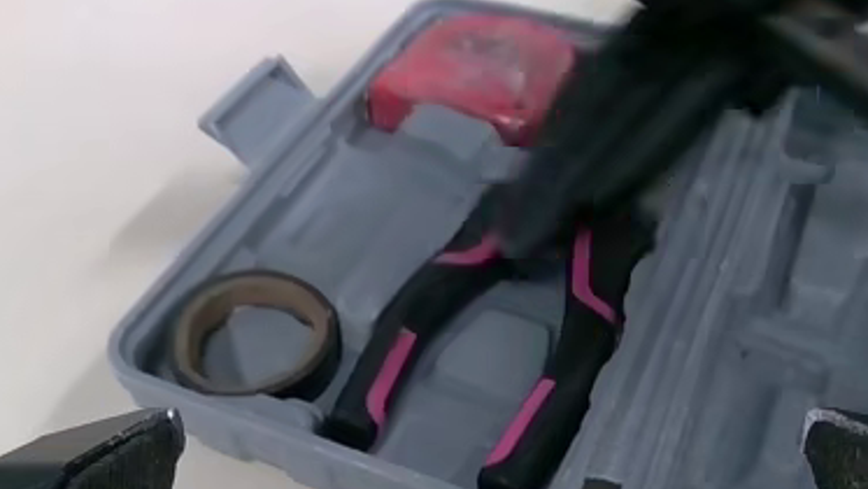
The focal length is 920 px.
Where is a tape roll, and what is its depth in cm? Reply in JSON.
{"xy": [275, 289], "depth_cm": 24.8}
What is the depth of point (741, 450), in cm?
21.6
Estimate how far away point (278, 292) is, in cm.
24.8
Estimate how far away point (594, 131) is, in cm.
24.3
